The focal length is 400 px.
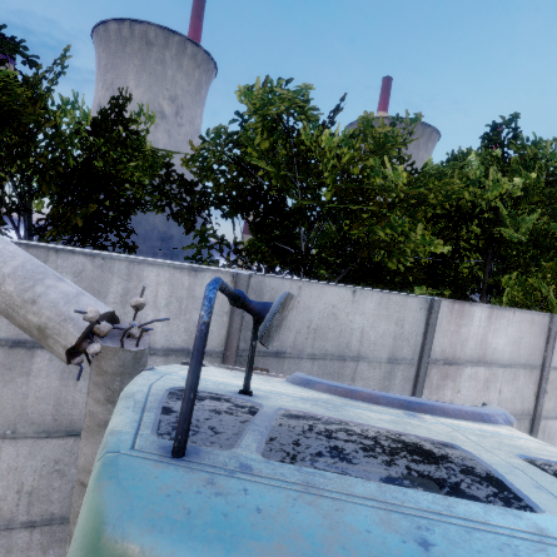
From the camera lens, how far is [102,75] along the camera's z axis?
249 ft

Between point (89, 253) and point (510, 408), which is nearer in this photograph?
point (89, 253)

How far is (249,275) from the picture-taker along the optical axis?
4394 millimetres

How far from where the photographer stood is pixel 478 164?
9.57 meters

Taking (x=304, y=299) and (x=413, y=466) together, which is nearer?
(x=413, y=466)

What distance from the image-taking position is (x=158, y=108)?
74.9 m

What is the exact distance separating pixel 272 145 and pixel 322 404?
5890mm

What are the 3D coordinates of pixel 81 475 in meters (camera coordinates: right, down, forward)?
(-1.38, 1.38, 2.75)

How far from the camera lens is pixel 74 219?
8500mm

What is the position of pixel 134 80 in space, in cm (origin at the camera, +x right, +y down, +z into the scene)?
(-2627, -3592, 7378)

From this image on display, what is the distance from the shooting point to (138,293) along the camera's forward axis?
4008mm

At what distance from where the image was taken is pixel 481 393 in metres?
6.43

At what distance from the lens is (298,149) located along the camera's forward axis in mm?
7997

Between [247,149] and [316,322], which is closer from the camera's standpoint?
[316,322]

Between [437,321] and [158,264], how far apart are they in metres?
4.11

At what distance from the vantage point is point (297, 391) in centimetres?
237

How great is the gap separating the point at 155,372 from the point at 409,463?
4.85ft

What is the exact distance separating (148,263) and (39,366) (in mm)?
1398

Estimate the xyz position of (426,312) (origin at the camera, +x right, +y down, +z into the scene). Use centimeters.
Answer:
(207, 48, 563)

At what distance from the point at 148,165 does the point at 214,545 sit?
9.61m

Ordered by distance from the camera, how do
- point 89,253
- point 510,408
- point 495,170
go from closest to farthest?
point 89,253
point 510,408
point 495,170

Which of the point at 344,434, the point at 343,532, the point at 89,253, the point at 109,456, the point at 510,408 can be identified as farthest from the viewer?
the point at 510,408

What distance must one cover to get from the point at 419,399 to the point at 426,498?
5.55 ft
